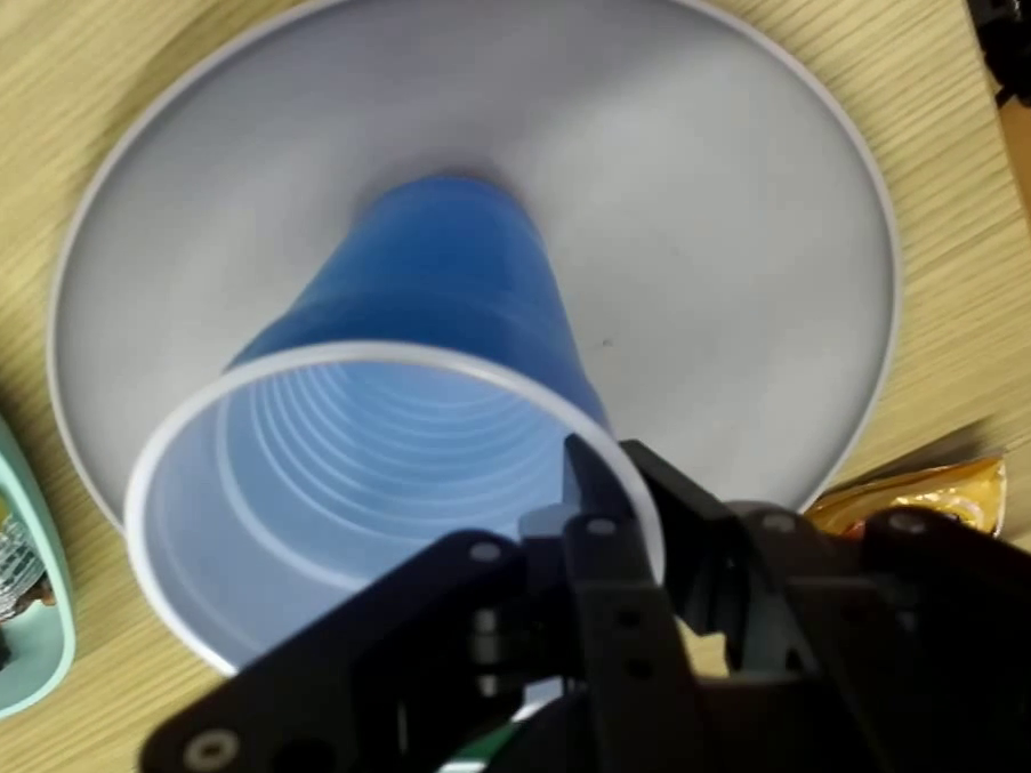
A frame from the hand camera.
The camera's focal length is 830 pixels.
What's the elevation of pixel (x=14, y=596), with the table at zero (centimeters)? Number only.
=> 2.7
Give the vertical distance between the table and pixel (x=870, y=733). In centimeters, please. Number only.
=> 18.7
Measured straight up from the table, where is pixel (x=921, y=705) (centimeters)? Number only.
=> 18.4
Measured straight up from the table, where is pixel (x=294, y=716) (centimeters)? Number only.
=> 17.4
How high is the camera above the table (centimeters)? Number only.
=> 22.4
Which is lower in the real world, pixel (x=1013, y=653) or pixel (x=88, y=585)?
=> pixel (x=88, y=585)
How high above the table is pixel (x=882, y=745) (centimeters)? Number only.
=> 18.8
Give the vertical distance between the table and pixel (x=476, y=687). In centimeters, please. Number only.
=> 15.6
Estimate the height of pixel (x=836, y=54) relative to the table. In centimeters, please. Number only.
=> 0.0
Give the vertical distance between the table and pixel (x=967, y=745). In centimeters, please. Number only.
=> 18.9
